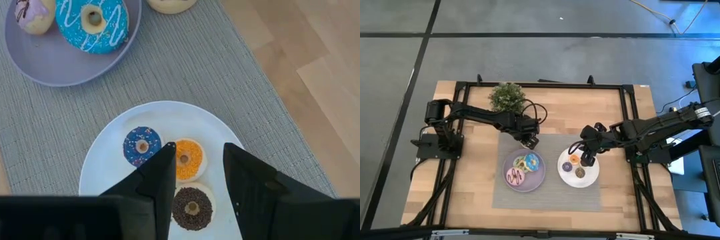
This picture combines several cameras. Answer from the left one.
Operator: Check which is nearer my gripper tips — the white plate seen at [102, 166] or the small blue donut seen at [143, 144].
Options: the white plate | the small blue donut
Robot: the small blue donut
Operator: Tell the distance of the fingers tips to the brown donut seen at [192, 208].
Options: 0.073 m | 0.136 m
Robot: 0.136 m
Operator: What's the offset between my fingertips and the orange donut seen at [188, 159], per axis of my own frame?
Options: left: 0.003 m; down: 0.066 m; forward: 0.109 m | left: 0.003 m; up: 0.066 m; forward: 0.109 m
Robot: left: 0.003 m; down: 0.066 m; forward: 0.109 m
